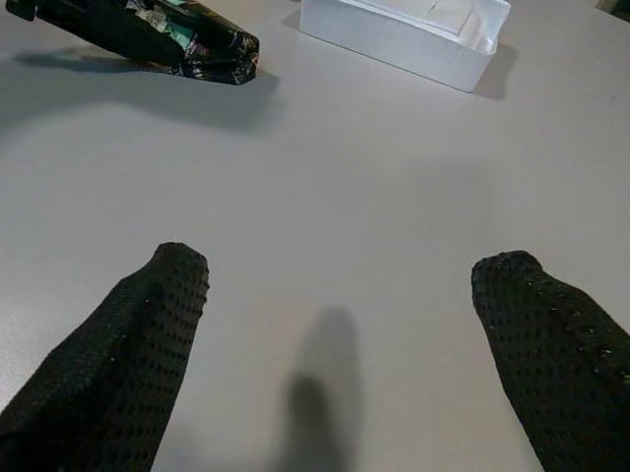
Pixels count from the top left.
the spot at pixel (341,170) / the spot at pixel (68,60) distance (centimetres): 18.7
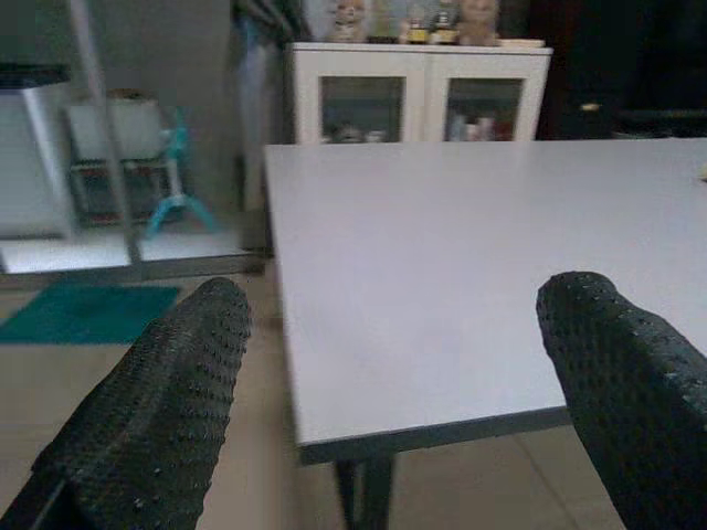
the spot at pixel (298,403) / the spot at pixel (605,289) distance (centimetres): 22.5
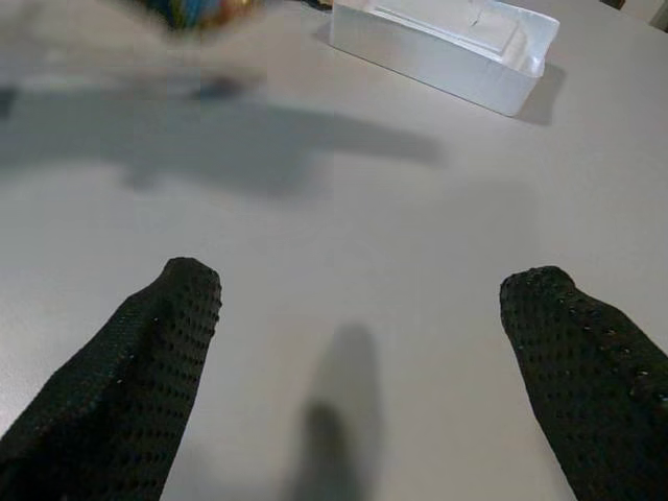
the spot at pixel (569,452) / the spot at pixel (572,258) distance (centimetres): 15.6
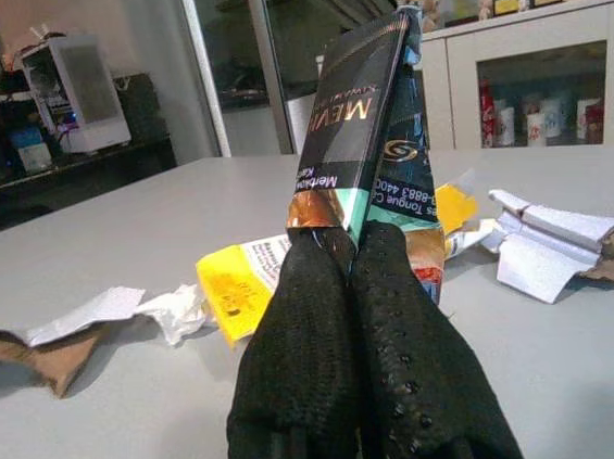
the spot at pixel (594,34) / the spot at pixel (132,362) distance (centimetres): 101.5
